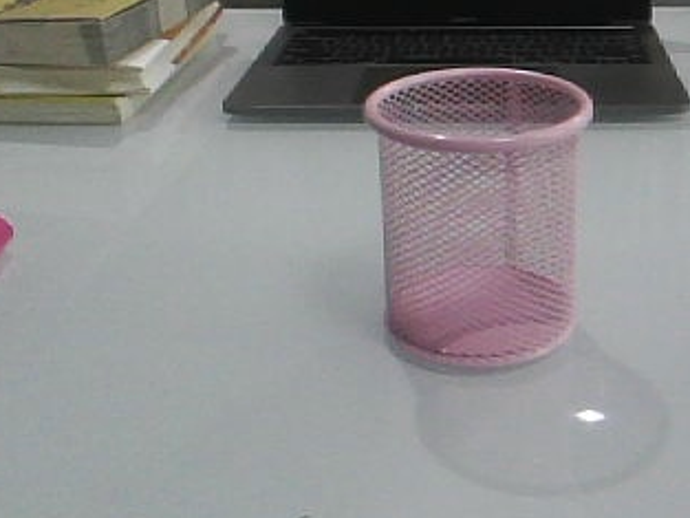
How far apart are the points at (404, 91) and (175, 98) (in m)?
0.36
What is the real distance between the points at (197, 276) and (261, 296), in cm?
3.9
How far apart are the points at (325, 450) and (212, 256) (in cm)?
17.6
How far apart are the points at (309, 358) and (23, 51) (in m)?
0.37
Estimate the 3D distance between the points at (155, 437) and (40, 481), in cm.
4.1
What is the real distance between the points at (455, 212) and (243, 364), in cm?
11.3
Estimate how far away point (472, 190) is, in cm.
40.0
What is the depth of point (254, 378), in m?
0.43
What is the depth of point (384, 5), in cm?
88.1
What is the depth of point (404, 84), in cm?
45.4
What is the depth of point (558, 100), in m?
0.45
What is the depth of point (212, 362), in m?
0.44
